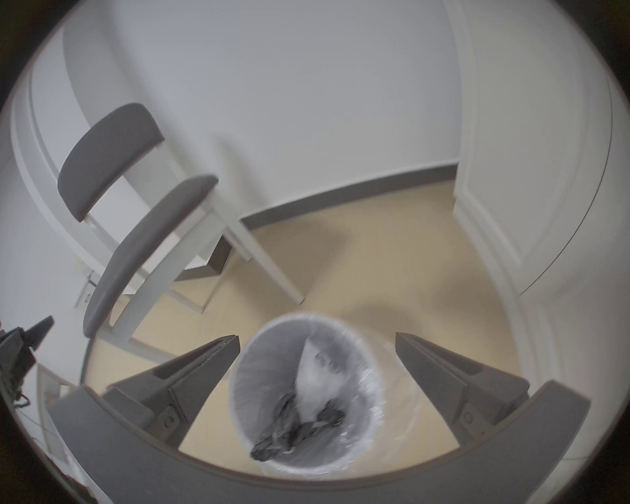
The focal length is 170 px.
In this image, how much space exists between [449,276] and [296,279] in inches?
19.61

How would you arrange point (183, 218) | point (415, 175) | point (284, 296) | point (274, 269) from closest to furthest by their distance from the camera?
point (183, 218) → point (274, 269) → point (284, 296) → point (415, 175)

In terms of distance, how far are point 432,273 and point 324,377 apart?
416 mm

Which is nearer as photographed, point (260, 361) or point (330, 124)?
point (260, 361)

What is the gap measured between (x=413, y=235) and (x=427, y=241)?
5.4cm

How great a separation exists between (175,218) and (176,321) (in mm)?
807

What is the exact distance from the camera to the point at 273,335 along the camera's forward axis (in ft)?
0.859

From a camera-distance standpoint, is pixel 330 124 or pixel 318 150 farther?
pixel 318 150

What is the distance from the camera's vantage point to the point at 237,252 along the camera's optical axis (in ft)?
2.771

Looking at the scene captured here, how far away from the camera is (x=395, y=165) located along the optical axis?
625 millimetres

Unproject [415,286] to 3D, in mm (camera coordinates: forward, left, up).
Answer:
(440, -287, -96)

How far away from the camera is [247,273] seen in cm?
71.5

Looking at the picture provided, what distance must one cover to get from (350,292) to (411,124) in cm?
65.2

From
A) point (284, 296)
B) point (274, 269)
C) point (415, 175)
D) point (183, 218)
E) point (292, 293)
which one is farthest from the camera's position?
point (415, 175)

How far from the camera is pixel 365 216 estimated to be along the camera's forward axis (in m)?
0.687

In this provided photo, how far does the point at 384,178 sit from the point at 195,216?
711mm

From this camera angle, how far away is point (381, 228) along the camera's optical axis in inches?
24.18

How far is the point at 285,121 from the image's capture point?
1.696 ft

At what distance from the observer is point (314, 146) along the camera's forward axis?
0.590 meters

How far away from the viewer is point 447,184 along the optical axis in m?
0.635

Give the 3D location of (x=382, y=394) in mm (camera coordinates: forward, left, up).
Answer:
(147, -75, -157)

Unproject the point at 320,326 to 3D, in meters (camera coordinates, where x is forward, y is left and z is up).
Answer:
(0.247, -0.008, -0.112)

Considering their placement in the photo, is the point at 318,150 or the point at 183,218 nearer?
the point at 183,218
